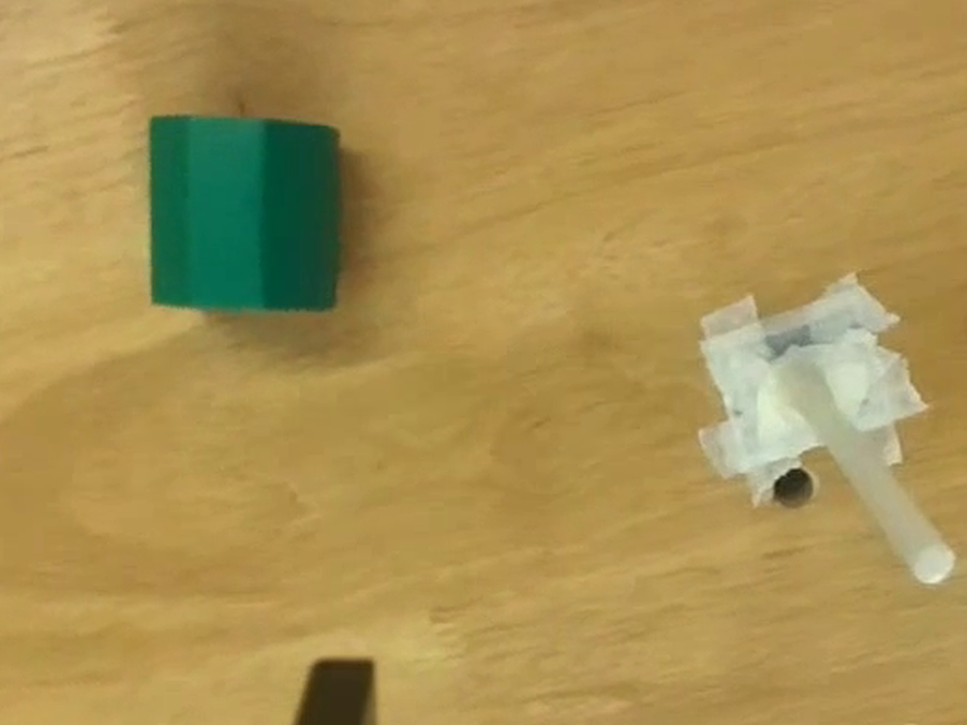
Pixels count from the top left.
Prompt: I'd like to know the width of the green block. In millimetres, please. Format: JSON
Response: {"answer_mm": 38}

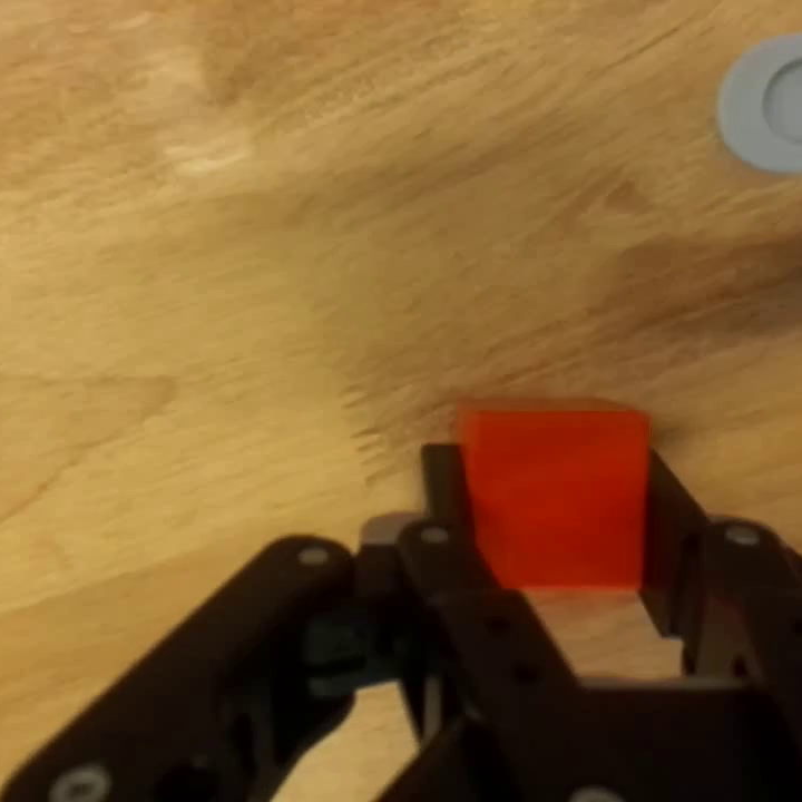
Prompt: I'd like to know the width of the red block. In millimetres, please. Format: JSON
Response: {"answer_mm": 31}

